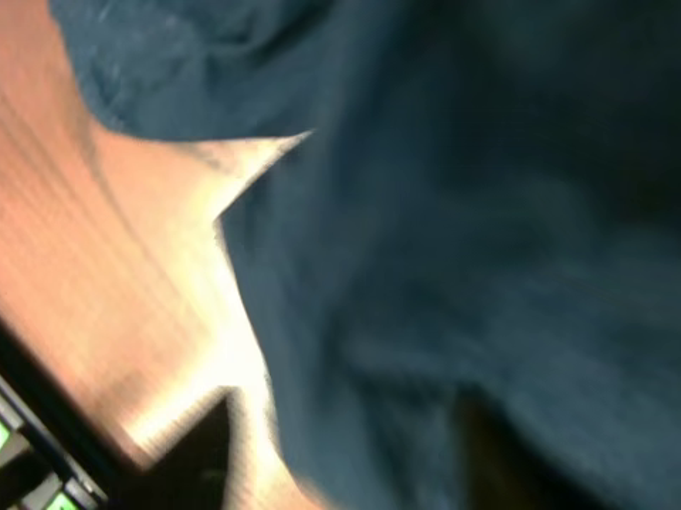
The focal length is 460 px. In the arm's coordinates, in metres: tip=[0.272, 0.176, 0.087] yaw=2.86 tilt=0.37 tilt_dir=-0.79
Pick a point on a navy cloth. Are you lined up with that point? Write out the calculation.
Navy cloth: pixel (515, 238)
Spot straight below the gripper: (422, 286)
Error right in the image: about 0.032 m
Error up in the image: about 0.021 m
Image right, in the arm's axes = (cos(yaw), sin(yaw)) = (cos(2.86), sin(2.86)) = (-0.961, 0.278)
Image up, in the arm's axes = (-sin(yaw), cos(yaw)) = (-0.278, -0.961)
Move = error right * image right + error up * image up = 0.032 * (-0.961, 0.278) + 0.021 * (-0.278, -0.961) = (-0.037, -0.011) m
New position = tip + move = (0.272, 0.176) + (-0.037, -0.011) = (0.235, 0.165) m
Length of the move = sqrt((-0.037)^2 + (-0.011)^2) = 0.039 m
Lined up (within 0.02 m)? 0.039 >= 0.02, so no
